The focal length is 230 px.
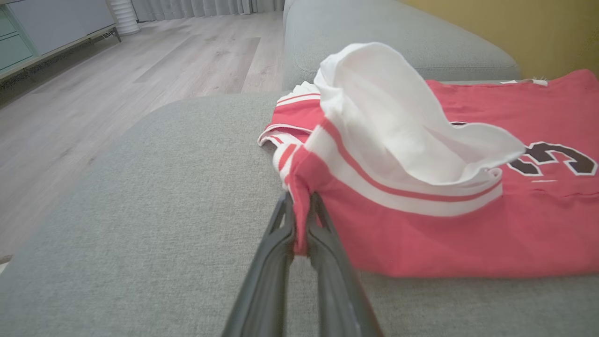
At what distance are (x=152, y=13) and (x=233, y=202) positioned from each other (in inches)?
160.72

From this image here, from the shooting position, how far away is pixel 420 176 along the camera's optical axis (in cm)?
12.0

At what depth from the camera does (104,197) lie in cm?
20.4

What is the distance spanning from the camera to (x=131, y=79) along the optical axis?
4.714ft

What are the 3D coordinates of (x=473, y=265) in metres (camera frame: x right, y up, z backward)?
(0.097, -0.049, -0.125)

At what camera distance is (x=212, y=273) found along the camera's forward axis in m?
0.143

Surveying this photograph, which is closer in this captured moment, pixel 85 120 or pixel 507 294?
pixel 507 294

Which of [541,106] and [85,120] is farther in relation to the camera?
[85,120]

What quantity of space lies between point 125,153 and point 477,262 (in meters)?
0.336

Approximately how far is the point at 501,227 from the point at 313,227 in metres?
0.134

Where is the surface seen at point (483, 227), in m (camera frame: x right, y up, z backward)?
(0.113, -0.030, -0.137)

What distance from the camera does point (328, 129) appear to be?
106mm

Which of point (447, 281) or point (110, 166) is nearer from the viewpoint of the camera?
point (447, 281)

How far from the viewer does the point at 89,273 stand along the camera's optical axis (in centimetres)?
15.1

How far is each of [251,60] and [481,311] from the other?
1.766 m

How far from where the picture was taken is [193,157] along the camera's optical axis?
0.229 metres

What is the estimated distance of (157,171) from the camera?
0.220 meters
